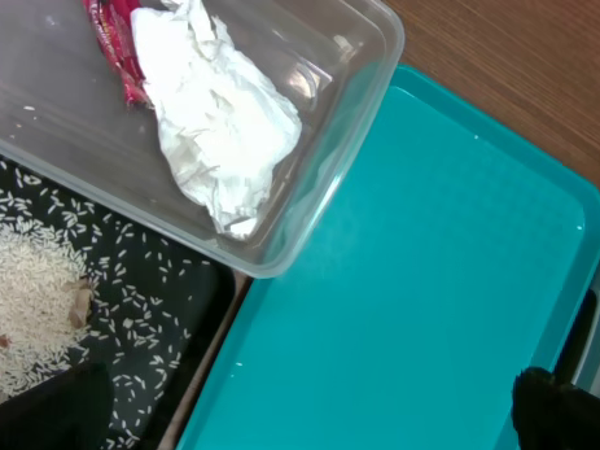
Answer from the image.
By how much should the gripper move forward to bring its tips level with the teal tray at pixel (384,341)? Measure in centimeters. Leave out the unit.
22.6
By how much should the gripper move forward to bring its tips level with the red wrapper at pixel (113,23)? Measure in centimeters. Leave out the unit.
23.3
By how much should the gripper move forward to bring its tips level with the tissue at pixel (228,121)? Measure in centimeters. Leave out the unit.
23.5
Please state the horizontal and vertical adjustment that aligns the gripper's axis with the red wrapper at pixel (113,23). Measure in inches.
left 5.2, up 3.0
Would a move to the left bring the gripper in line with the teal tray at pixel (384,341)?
no
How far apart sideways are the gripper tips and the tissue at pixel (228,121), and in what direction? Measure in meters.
left 0.062
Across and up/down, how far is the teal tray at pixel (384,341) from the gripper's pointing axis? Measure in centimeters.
right 6.2, down 18.0
